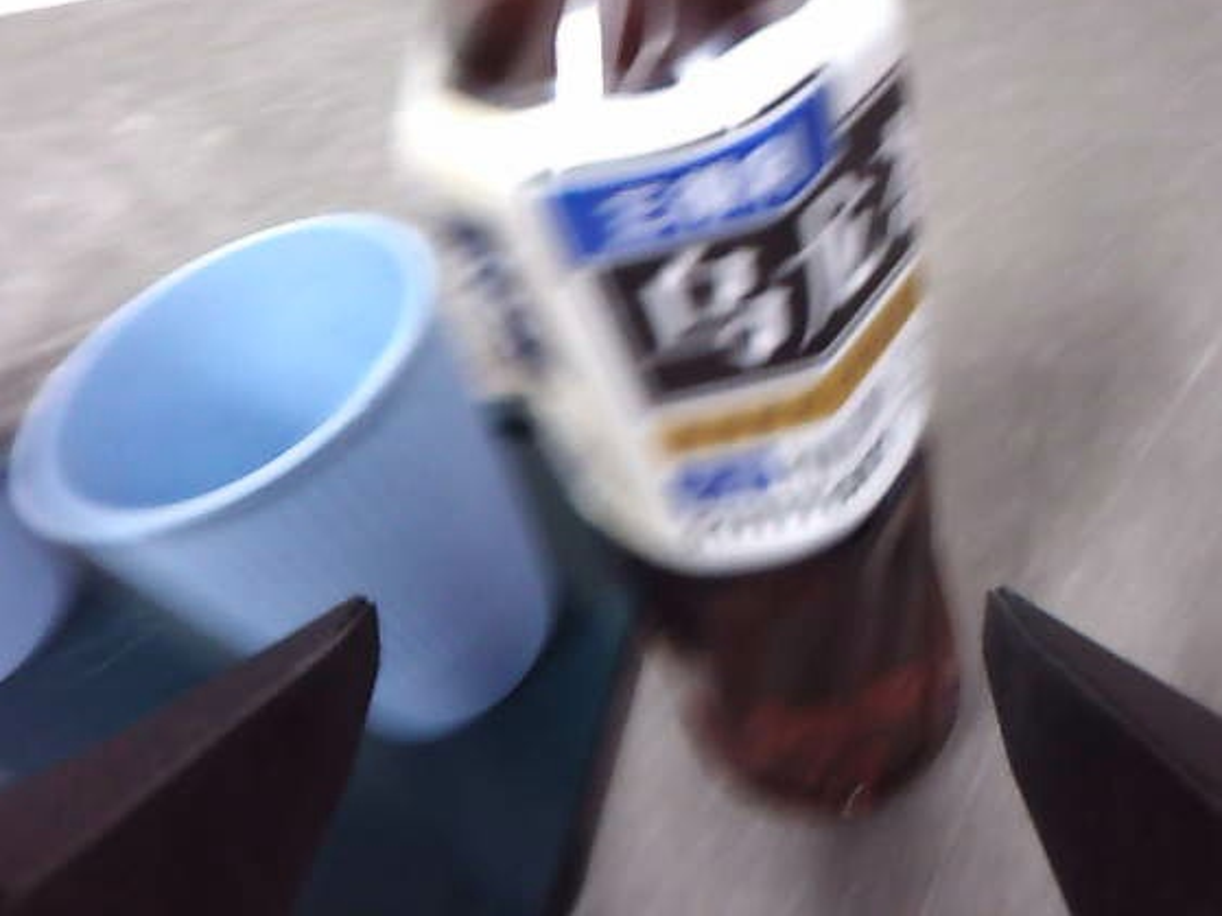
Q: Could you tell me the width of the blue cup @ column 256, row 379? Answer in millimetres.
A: 114 millimetres wide.
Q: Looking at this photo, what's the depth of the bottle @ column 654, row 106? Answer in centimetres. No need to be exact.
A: Somewhere near 10 centimetres.
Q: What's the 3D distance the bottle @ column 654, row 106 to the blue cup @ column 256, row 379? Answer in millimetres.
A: Close to 171 millimetres.
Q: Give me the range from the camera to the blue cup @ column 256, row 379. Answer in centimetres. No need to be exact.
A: Roughly 24 centimetres from the viewpoint.
